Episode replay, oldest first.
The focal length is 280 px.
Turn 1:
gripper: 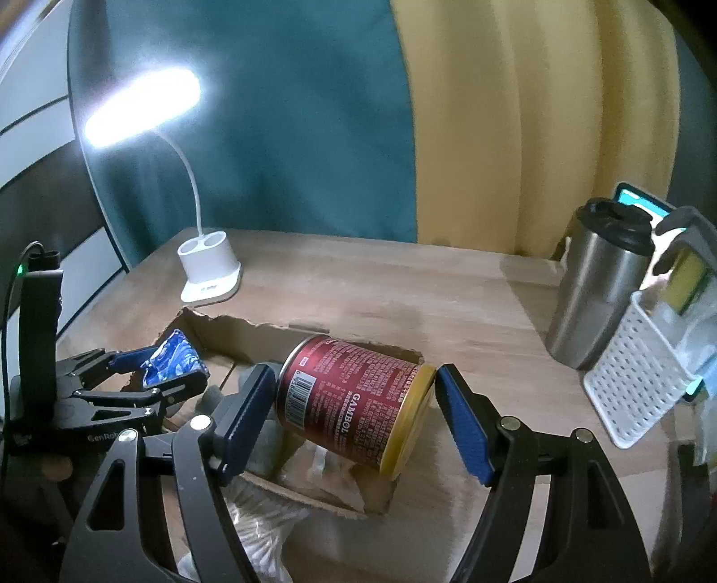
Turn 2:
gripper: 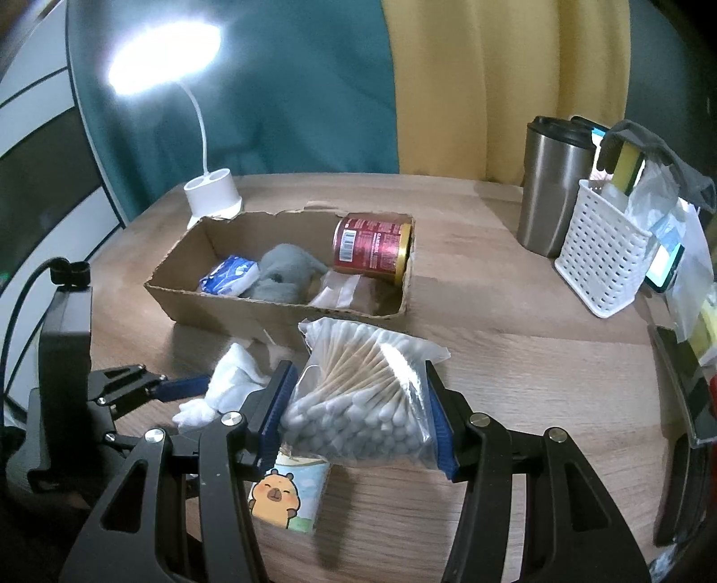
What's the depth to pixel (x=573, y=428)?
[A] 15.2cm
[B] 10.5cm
A

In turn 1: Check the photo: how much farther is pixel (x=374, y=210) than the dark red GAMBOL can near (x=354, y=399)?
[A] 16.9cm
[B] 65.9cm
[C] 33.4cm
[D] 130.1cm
C

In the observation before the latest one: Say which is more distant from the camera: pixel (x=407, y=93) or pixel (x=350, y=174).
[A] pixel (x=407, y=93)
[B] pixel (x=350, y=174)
B

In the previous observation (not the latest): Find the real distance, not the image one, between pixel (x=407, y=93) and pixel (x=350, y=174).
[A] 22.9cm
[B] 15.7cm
B

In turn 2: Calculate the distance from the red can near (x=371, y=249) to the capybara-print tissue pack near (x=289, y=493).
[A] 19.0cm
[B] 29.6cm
A

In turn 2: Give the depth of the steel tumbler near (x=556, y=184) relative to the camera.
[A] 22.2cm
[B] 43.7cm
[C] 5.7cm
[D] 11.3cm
A

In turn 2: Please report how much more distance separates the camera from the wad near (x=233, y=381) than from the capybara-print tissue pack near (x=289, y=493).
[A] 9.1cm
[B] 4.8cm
B

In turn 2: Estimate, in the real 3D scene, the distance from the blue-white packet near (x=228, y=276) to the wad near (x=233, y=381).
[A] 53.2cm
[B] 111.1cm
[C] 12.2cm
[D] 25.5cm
C

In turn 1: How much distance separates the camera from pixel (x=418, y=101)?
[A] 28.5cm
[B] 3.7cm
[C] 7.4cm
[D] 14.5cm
A

